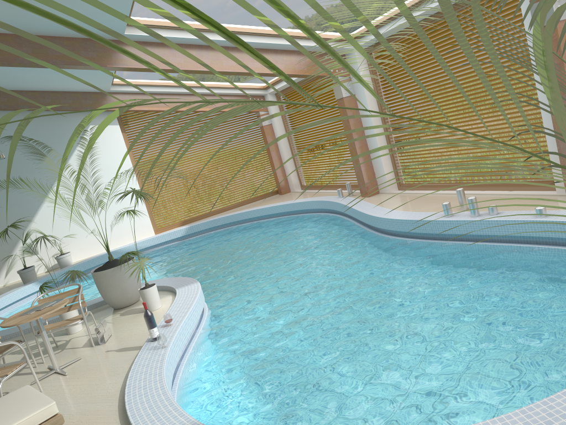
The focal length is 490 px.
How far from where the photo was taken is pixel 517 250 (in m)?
5.85

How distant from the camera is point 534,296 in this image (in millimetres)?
4588

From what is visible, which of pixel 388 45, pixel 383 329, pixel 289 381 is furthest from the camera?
pixel 383 329

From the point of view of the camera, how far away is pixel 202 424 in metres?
3.37

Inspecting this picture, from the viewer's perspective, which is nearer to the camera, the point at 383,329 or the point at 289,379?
the point at 289,379

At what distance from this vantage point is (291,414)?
3.80 m

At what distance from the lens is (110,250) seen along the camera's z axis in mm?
13203

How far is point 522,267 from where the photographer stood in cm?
531

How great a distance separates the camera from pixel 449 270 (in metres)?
5.82

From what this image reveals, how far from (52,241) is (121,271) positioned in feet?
23.5

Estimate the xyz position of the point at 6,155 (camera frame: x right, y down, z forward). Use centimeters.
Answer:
(-714, -146, 1266)

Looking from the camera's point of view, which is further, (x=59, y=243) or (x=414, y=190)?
(x=59, y=243)

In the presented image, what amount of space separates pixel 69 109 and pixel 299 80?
20.0ft

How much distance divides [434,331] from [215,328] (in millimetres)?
2776

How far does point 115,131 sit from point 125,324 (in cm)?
847

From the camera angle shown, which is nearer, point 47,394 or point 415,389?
point 415,389

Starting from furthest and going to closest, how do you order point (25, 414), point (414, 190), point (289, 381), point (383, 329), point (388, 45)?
point (414, 190) > point (383, 329) > point (289, 381) > point (25, 414) > point (388, 45)

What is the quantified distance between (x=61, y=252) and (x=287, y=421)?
35.5ft

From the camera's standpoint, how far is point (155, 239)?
13.4 meters

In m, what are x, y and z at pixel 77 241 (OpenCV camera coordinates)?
(-5.61, 0.79, 13.38)

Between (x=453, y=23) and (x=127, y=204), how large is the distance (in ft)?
46.5

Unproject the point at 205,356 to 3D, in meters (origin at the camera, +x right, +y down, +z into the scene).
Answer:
(-0.84, 1.57, 5.34)

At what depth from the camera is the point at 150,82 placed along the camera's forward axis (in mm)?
13173
